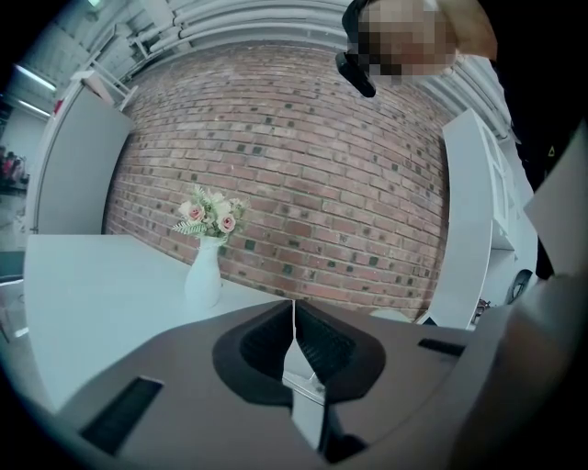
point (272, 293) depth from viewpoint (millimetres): 575
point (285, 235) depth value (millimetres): 576
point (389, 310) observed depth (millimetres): 581
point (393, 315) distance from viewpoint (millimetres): 566
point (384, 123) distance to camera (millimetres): 579
